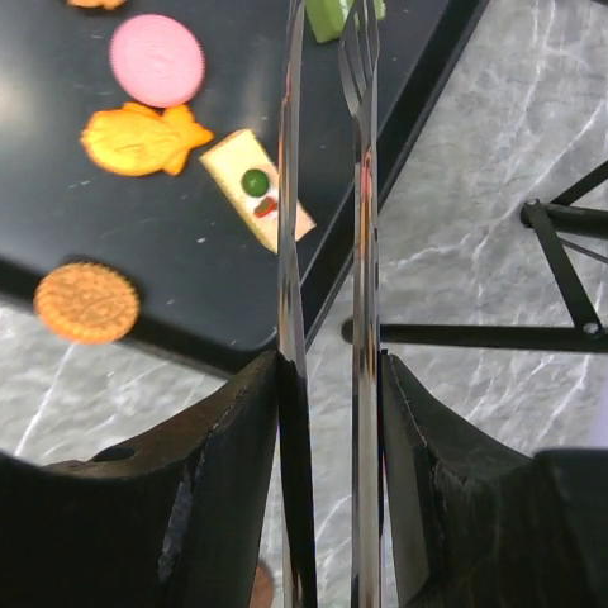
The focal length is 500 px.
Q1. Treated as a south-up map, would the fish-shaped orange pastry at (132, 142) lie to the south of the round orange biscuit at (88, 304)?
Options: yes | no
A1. yes

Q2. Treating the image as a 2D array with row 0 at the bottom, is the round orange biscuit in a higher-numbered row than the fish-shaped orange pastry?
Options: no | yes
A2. no

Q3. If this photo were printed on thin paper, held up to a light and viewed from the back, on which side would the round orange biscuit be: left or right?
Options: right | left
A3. right

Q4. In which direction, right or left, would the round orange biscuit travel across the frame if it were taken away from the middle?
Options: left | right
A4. left

